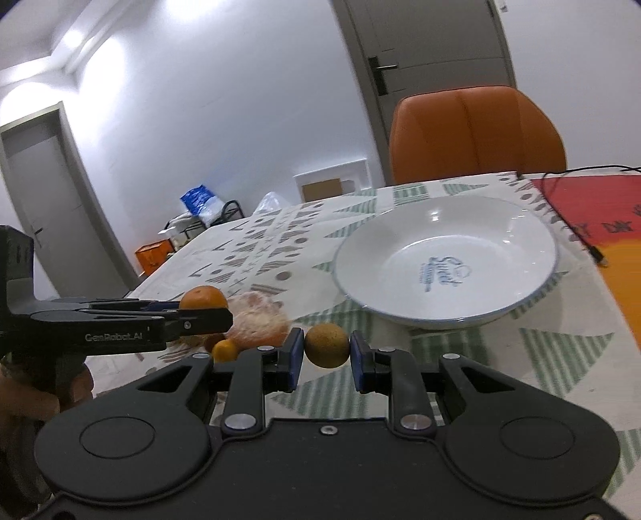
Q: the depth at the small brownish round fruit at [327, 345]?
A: The scene depth at the small brownish round fruit at [327, 345] is 12.3 cm.
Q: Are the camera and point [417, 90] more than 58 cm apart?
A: Yes
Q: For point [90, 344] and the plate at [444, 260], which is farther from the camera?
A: Of the pair point [90, 344] and the plate at [444, 260], the one farther out is the plate at [444, 260].
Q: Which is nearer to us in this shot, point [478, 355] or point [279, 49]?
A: Between point [478, 355] and point [279, 49], the lens is nearest to point [478, 355].
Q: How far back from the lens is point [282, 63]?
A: The camera sees point [282, 63] at a depth of 143.9 cm.
